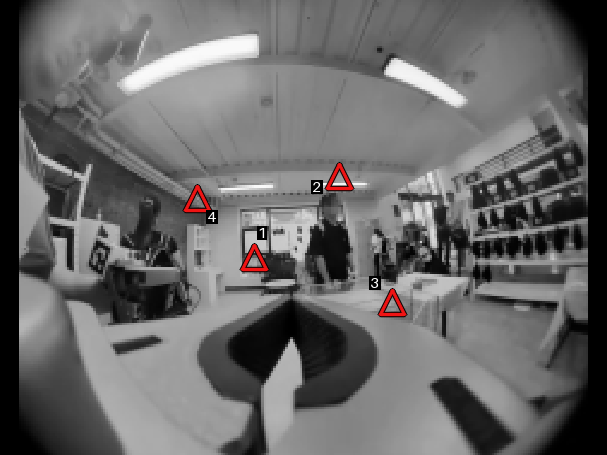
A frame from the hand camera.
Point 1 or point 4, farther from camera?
Point 1.
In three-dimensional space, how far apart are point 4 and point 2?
About 3.57 m.
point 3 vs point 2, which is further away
Point 2.
